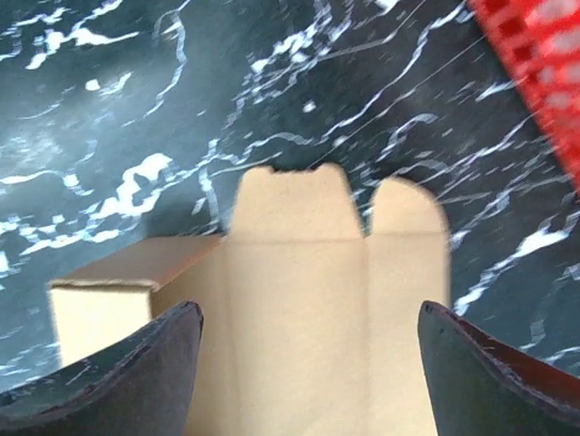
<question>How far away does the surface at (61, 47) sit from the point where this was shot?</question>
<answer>Roughly 28.8 centimetres.</answer>
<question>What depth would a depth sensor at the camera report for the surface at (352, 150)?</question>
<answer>Roughly 29.5 centimetres.</answer>
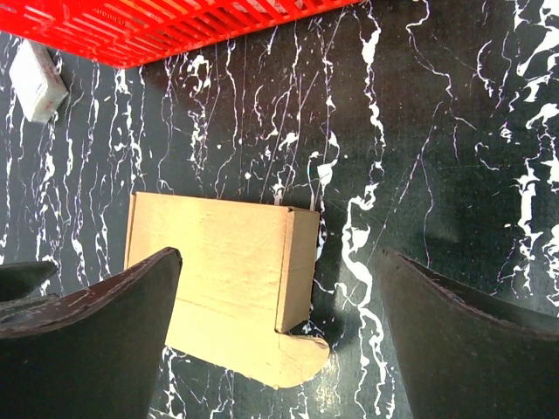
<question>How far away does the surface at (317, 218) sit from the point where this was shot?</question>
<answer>Roughly 28.6 centimetres.</answer>
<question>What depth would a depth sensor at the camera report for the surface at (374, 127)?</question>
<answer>Roughly 27.6 centimetres.</answer>
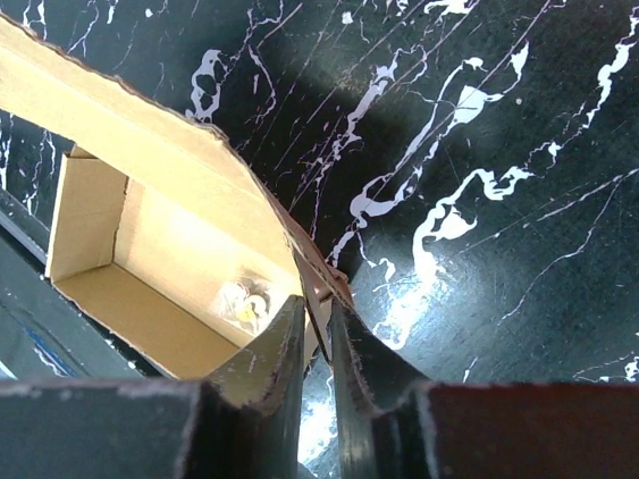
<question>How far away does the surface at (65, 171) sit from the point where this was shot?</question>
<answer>Roughly 26.7 centimetres.</answer>
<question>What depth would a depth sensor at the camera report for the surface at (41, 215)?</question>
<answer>Roughly 36.8 centimetres.</answer>
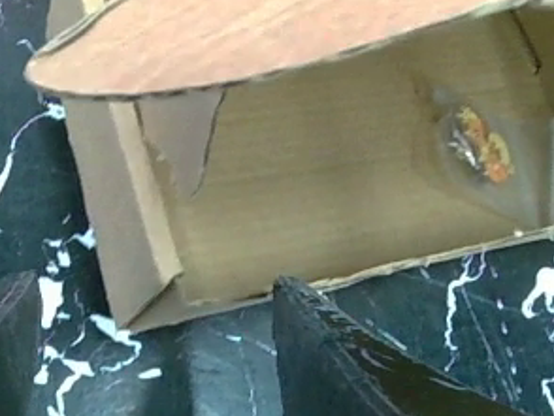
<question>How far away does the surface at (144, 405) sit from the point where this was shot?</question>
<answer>Roughly 20.2 centimetres.</answer>
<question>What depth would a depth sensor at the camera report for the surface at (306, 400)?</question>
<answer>Roughly 12.2 centimetres.</answer>
